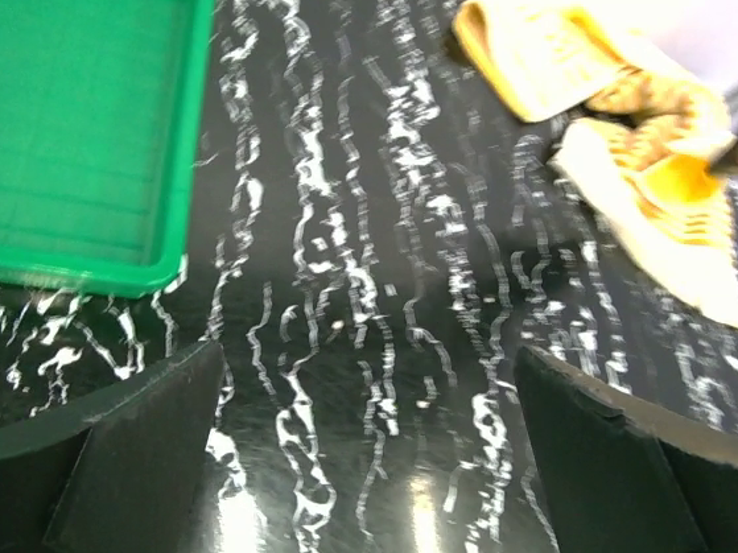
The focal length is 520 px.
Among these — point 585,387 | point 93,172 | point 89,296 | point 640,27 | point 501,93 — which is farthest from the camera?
point 640,27

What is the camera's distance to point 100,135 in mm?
365

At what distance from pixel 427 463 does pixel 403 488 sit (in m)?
0.03

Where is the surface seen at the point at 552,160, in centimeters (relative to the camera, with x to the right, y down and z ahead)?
(21.4, -13.5, 59.7)

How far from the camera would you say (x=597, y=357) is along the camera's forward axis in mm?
504

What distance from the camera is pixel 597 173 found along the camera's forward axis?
1.909 ft

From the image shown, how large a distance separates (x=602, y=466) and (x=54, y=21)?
1.499ft

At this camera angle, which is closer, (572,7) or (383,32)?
(383,32)

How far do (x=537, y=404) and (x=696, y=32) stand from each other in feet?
2.78

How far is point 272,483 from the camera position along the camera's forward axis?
328 mm

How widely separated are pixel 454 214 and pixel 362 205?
9.8cm

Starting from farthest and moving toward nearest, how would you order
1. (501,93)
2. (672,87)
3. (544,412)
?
(672,87) → (501,93) → (544,412)

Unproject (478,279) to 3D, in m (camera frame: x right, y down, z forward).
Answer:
(0.101, 0.003, 0.475)

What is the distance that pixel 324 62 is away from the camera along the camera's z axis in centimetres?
49.5

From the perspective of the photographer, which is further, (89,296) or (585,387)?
(89,296)

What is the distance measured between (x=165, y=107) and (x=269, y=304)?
6.81 inches

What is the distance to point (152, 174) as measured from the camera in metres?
0.37

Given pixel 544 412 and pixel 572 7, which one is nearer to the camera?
pixel 544 412

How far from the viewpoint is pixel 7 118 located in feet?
1.12

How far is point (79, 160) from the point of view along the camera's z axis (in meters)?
0.35

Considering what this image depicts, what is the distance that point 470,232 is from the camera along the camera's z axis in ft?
1.61

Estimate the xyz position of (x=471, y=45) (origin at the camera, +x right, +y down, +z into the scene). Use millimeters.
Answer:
(120, -269, 600)
